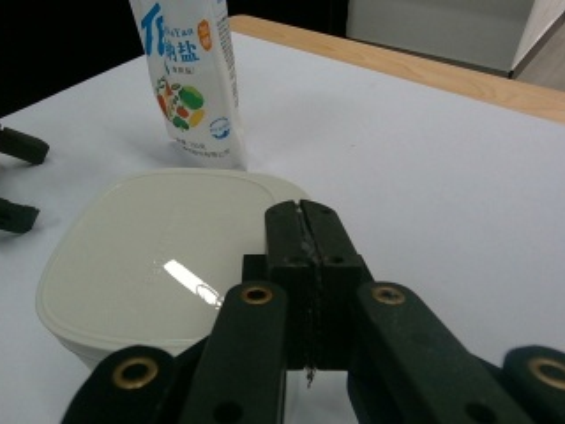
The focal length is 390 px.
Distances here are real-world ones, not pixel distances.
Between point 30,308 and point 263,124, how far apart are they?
24.8 centimetres

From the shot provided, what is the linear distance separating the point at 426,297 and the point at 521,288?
2.21 inches

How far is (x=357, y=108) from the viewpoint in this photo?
15.13 inches

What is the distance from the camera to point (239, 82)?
0.441m

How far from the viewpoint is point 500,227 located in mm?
267

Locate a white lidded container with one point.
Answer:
(156, 257)

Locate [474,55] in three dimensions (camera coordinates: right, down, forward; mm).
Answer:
(793, -650, 1623)

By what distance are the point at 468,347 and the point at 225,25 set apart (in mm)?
252

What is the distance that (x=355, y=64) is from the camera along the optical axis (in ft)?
1.622

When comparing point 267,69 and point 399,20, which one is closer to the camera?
point 267,69

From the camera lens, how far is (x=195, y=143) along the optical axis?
31.5 centimetres

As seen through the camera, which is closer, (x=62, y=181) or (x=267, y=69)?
(x=62, y=181)

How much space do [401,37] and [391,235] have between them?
1752mm

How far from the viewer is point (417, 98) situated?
390 mm

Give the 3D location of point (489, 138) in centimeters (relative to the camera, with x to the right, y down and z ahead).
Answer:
(17.7, -6.3, 33.6)

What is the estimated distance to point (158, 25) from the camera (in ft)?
0.847

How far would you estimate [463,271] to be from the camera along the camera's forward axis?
0.801ft

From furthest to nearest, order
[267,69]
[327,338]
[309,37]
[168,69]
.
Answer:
[309,37] → [267,69] → [168,69] → [327,338]
